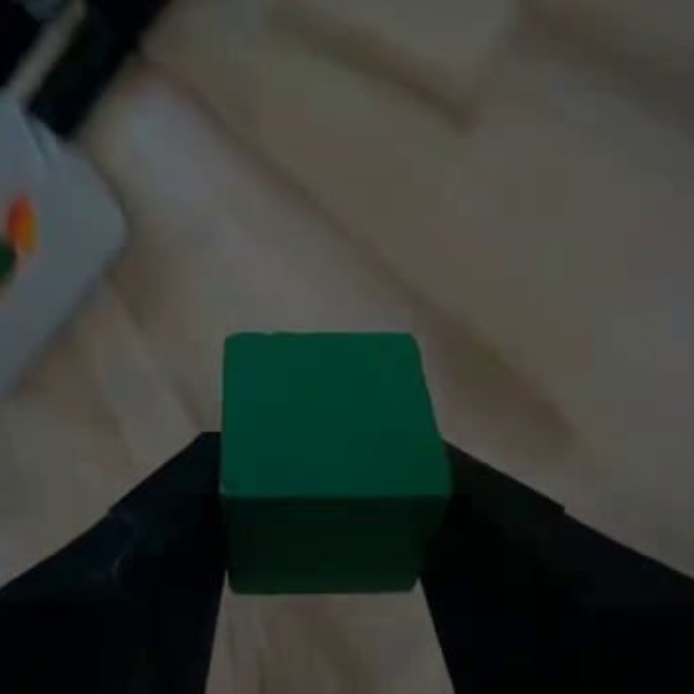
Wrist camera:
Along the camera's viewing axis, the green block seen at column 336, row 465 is 3 in out.
